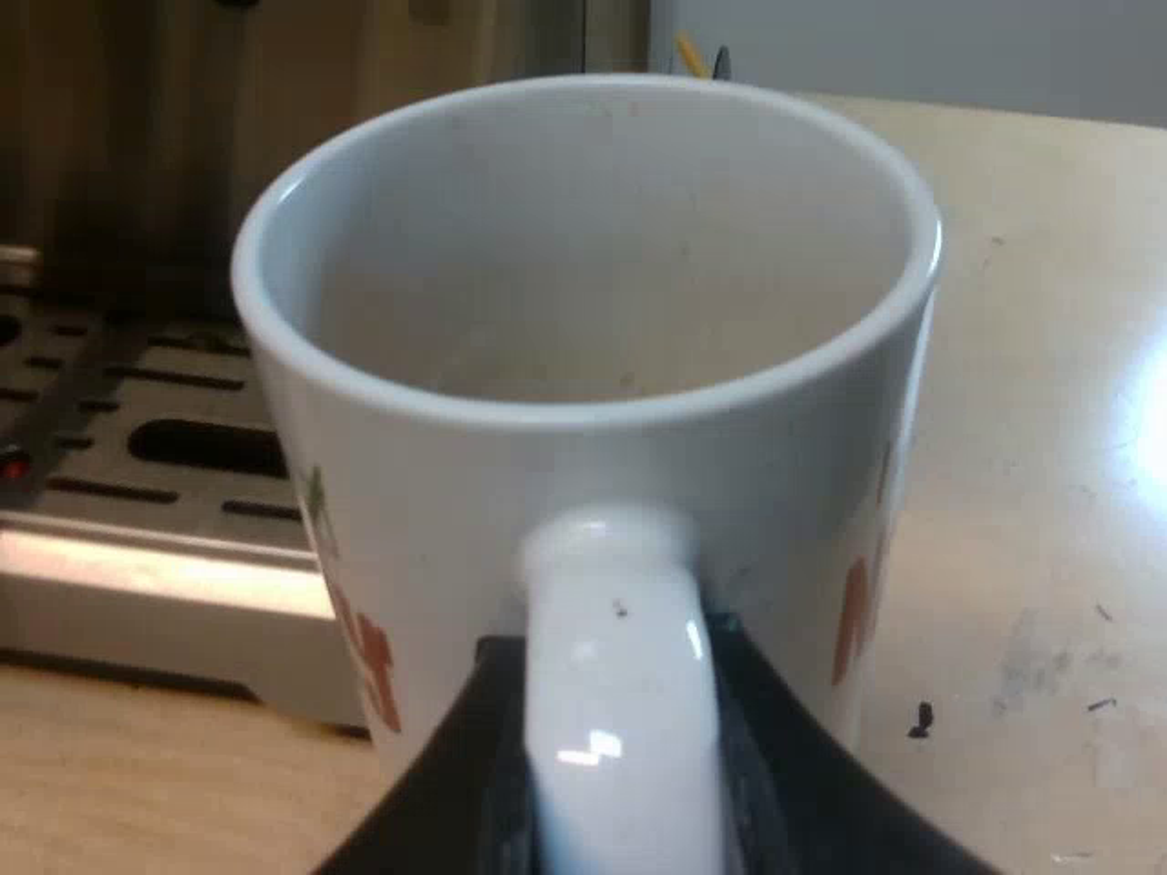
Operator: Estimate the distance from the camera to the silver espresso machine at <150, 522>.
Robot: 0.296 metres
